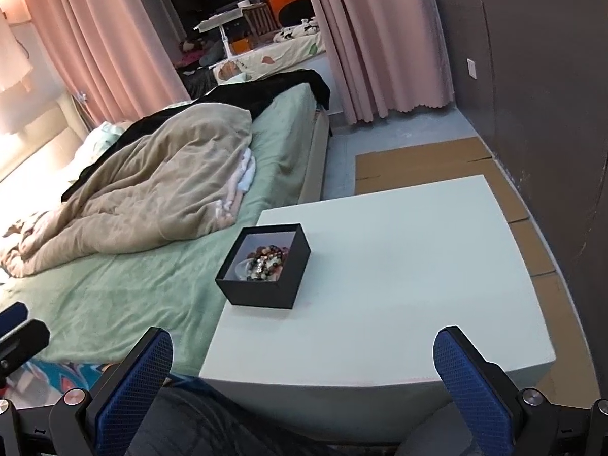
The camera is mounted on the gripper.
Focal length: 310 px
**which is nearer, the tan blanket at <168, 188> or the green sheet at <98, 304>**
The green sheet.

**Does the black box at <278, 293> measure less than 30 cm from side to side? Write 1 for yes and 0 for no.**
1

